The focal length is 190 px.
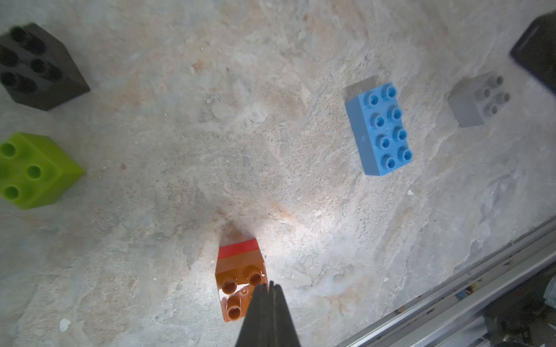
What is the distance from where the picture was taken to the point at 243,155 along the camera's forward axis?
150mm

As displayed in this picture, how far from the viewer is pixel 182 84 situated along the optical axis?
0.138m

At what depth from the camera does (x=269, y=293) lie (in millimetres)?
85

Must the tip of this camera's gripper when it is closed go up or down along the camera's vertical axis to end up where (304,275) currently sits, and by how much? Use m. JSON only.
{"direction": "down", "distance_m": 0.025}

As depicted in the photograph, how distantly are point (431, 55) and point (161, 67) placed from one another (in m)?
0.225

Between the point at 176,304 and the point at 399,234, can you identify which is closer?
the point at 176,304

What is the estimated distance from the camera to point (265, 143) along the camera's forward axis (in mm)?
152

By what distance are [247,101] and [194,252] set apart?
0.115 m

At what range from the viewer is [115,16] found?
0.127m

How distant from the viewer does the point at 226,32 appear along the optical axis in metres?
0.140

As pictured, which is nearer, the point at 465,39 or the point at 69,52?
the point at 69,52

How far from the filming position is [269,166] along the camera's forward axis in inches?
6.08

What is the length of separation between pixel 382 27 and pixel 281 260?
0.201 meters

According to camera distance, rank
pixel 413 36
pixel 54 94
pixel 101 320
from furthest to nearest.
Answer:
pixel 413 36, pixel 101 320, pixel 54 94

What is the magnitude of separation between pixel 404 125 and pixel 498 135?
0.111 m

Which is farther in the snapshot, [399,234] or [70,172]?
[399,234]

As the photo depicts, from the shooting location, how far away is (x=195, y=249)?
0.149 meters

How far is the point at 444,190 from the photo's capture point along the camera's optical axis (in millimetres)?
189

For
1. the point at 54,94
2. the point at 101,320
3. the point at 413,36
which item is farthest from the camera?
the point at 413,36

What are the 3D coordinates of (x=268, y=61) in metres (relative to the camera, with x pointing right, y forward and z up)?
(-0.001, 0.147, 0.086)

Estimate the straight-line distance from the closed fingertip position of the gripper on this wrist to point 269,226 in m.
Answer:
0.066

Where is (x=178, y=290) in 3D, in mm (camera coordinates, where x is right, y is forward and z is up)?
(-70, 149, -77)

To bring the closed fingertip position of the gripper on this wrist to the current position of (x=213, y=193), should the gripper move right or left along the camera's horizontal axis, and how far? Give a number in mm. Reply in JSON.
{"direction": "left", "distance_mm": 43}

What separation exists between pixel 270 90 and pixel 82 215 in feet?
0.514

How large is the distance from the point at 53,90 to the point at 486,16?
0.347 metres

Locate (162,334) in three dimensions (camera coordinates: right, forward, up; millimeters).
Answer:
(-83, 150, -110)

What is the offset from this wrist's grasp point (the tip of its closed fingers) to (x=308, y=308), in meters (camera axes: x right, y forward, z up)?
(0.034, 0.076, -0.053)
